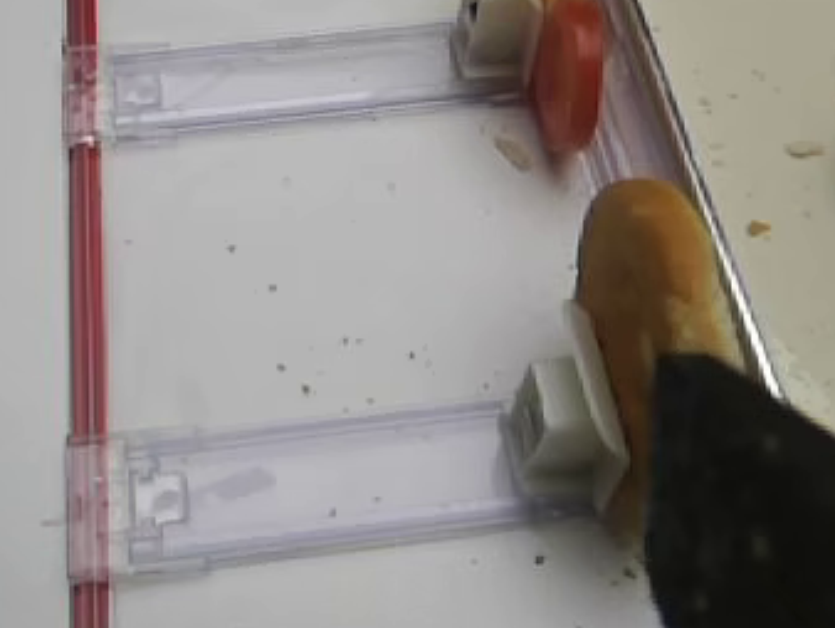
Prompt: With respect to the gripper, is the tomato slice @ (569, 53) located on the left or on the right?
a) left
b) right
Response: b

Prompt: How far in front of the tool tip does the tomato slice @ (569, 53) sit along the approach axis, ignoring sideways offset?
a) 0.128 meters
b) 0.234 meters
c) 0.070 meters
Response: b

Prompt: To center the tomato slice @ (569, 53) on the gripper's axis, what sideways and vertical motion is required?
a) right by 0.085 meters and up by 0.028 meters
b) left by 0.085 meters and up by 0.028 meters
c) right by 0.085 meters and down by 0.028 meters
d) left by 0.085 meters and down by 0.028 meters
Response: c

